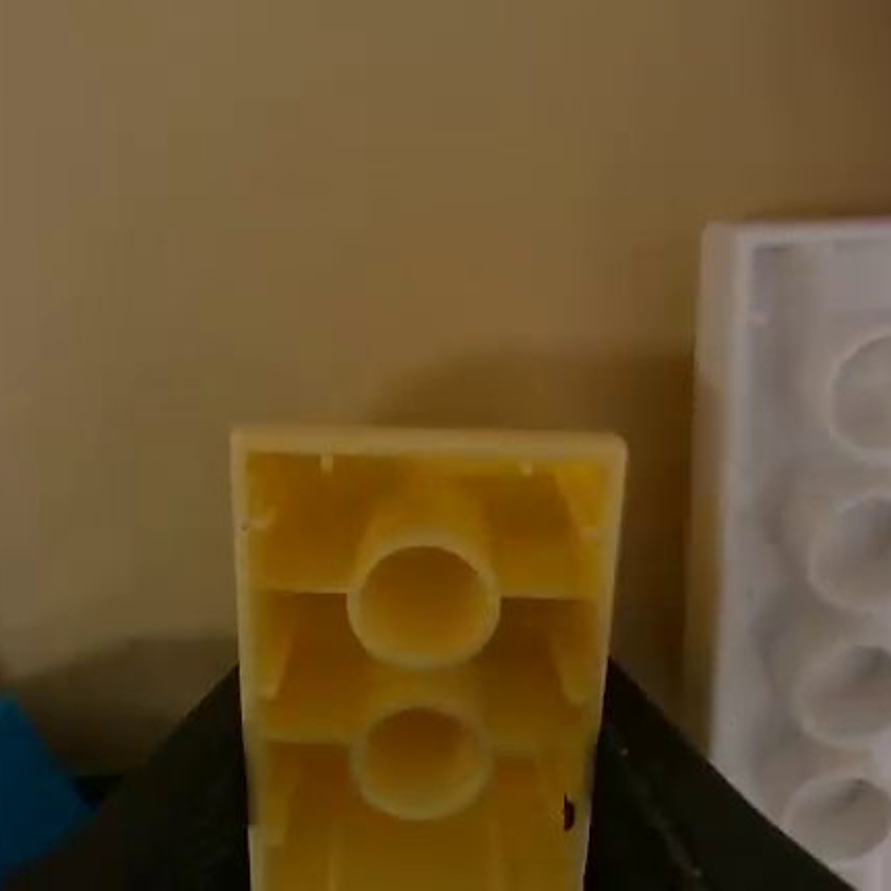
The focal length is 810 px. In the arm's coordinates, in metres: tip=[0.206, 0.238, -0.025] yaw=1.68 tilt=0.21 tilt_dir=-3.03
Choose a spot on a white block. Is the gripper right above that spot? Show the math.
White block: at (865, 569)
Going straight down, the gripper lands at: (420, 695)
Offset right in the picture: about 0.047 m
Offset up in the picture: about 0.019 m
Picture right, in the arm's axes = (cos(yaw), sin(yaw)) = (cos(1.68), sin(1.68)) = (-0.109, 0.994)
Picture up, in the arm's axes = (-sin(yaw), cos(yaw)) = (-0.994, -0.109)
Move = offset right * picture right + offset up * picture up = 0.047 * (-0.109, 0.994) + 0.019 * (-0.994, -0.109) = (-0.024, 0.045) m
Target = tip + move = (0.206, 0.238) + (-0.024, 0.045) = (0.182, 0.283) m
Distance to move = sqrt((-0.024)^2 + 0.045^2) = 0.051 m
Lined up (within 0.02 m)? 0.051 >= 0.02, so no
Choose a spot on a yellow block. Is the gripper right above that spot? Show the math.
Yellow block: at (424, 670)
Going straight down, the gripper lands at: (420, 695)
Offset right in the picture: about 0.001 m
Offset up in the picture: about 0.015 m
Picture right, in the arm's axes = (cos(yaw), sin(yaw)) = (cos(1.68), sin(1.68)) = (-0.109, 0.994)
Picture up, in the arm's axes = (-sin(yaw), cos(yaw)) = (-0.994, -0.109)
Move = offset right * picture right + offset up * picture up = 0.001 * (-0.109, 0.994) + 0.015 * (-0.994, -0.109) = (-0.015, -0.001) m
Target = tip + move = (0.206, 0.238) + (-0.015, -0.001) = (0.191, 0.237) m
Distance to move = sqrt((-0.015)^2 + (-0.001)^2) = 0.015 m
Lined up (within 0.02 m)? 0.015 < 0.02, so yes
